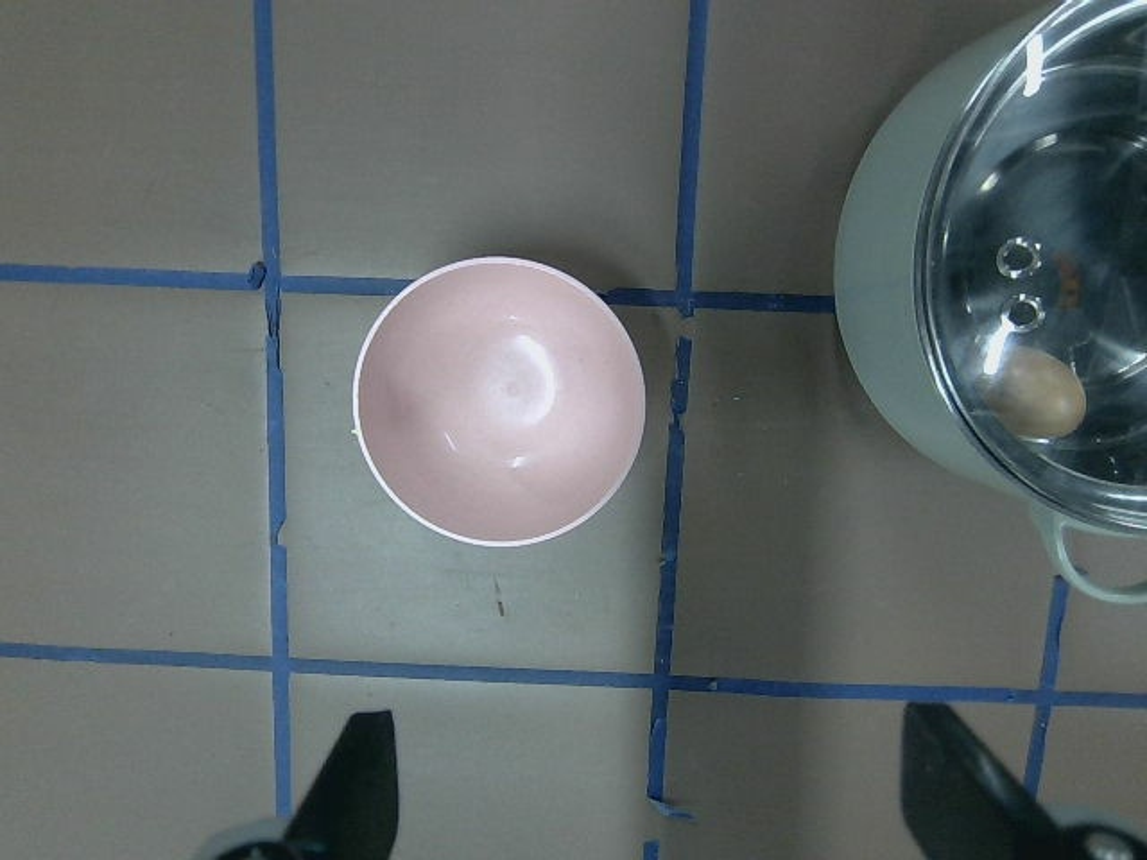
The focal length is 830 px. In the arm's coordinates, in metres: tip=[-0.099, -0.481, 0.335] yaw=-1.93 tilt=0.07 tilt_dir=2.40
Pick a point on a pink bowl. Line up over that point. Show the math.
Pink bowl: at (499, 386)
Going straight down, the gripper lands at: (615, 453)
Offset right in the image ≈ -0.067 m
Offset up in the image ≈ 0.030 m
Image right, in the arm's axes = (cos(yaw), sin(yaw)) = (cos(-1.93), sin(-1.93)) = (-0.352, -0.936)
Image up, in the arm's axes = (-sin(yaw), cos(yaw)) = (0.936, -0.352)
Move = offset right × image right + offset up × image up = -0.067 × (-0.352, -0.936) + 0.030 × (0.936, -0.352) = (0.052, 0.052) m
Target = tip + move = (-0.099, -0.481) + (0.052, 0.052) = (-0.047, -0.429) m
Distance to move = √(0.052² + 0.052²) = 0.074 m
Lined up before moving (within 0.02 m)? 0.074 ≥ 0.02, so no
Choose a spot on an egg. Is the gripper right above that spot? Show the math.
Egg: at (1036, 398)
Going straight down, the gripper lands at: (615, 453)
Offset right in the image ≈ 0.212 m
Offset up in the image ≈ 0.028 m
Image right, in the arm's axes = (cos(yaw), sin(yaw)) = (cos(-1.93), sin(-1.93)) = (-0.352, -0.936)
Image up, in the arm's axes = (-sin(yaw), cos(yaw)) = (0.936, -0.352)
Move = offset right × image right + offset up × image up = 0.212 × (-0.352, -0.936) + 0.028 × (0.936, -0.352) = (-0.048, -0.208) m
Target = tip + move = (-0.099, -0.481) + (-0.048, -0.208) = (-0.147, -0.689) m
Distance to move = √((-0.048)² + (-0.208)²) = 0.213 m
Lined up (within 0.02 m)? 0.213 ≥ 0.02, so no
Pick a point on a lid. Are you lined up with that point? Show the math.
Lid: at (1033, 228)
Going straight down, the gripper lands at: (615, 453)
Offset right in the image ≈ 0.215 m
Offset up in the image ≈ 0.114 m
Image right, in the arm's axes = (cos(yaw), sin(yaw)) = (cos(-1.93), sin(-1.93)) = (-0.352, -0.936)
Image up, in the arm's axes = (-sin(yaw), cos(yaw)) = (0.936, -0.352)
Move = offset right × image right + offset up × image up = 0.215 × (-0.352, -0.936) + 0.114 × (0.936, -0.352) = (0.031, -0.241) m
Target = tip + move = (-0.099, -0.481) + (0.031, -0.241) = (-0.068, -0.722) m
Distance to move = √(0.031² + (-0.241)²) = 0.243 m
Lined up (within 0.02 m)? 0.243 ≥ 0.02, so no
